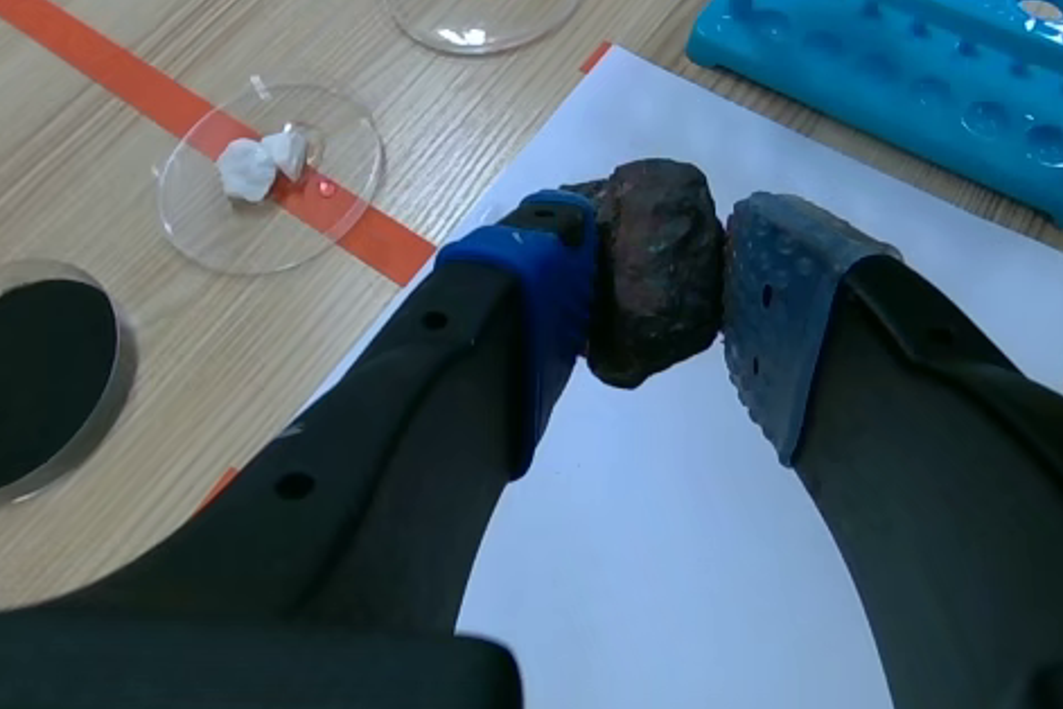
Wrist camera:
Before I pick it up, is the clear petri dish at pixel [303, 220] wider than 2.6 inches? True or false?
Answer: true
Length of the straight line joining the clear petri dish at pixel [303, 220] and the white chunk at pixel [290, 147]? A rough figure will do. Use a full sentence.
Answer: A straight line from the clear petri dish at pixel [303, 220] to the white chunk at pixel [290, 147] would be 1 inch long.
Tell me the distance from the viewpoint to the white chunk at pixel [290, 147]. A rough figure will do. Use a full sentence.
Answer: The distance between the lens and the white chunk at pixel [290, 147] is 14 inches.
